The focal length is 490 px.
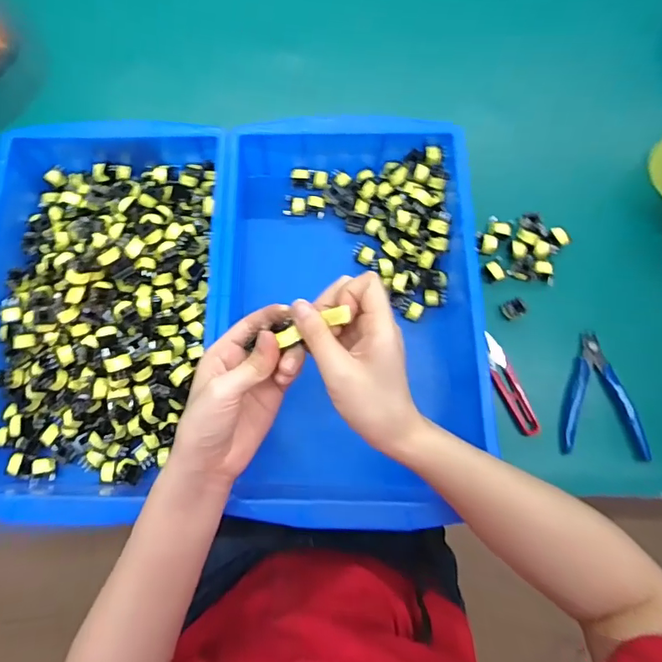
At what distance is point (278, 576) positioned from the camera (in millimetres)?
539

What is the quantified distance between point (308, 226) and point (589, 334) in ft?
0.996

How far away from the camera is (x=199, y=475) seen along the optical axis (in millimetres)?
350

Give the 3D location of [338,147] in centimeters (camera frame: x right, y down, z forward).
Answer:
(0.4, -19.9, 50.6)

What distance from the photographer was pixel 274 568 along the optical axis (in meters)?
0.551

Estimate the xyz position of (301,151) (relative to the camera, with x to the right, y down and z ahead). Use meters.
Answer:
(-0.035, -0.195, 0.505)

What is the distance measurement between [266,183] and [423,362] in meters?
0.256

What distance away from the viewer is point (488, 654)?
741mm

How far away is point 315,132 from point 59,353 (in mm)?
327

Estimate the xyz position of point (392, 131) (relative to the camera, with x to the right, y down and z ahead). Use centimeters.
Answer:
(6.0, -20.9, 49.7)

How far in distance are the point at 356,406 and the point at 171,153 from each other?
353 mm

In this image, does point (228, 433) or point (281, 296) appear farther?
point (281, 296)

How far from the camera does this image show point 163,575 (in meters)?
0.365

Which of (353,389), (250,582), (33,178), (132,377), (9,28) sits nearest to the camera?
(353,389)

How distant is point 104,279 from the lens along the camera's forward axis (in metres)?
0.437

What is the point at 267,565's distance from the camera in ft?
1.837

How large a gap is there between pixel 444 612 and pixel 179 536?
1.022ft

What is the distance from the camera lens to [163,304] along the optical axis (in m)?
0.451

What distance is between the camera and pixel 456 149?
468 millimetres

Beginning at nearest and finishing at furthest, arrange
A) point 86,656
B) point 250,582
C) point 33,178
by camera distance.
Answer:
point 86,656, point 33,178, point 250,582

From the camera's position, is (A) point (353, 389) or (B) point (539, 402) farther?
(B) point (539, 402)

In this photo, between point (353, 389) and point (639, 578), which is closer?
point (353, 389)
